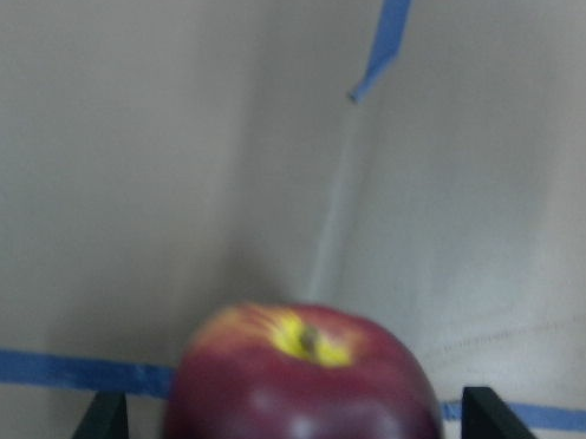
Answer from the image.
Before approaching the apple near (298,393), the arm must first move 1 millimeter to the right and 9 millimeters up.
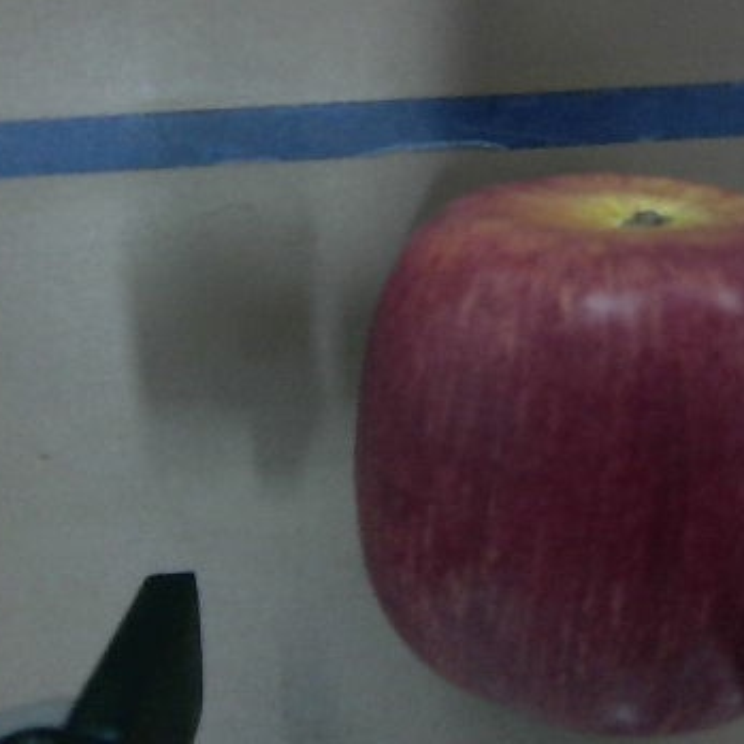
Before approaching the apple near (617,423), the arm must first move 13 millimeters to the right and 38 millimeters up.
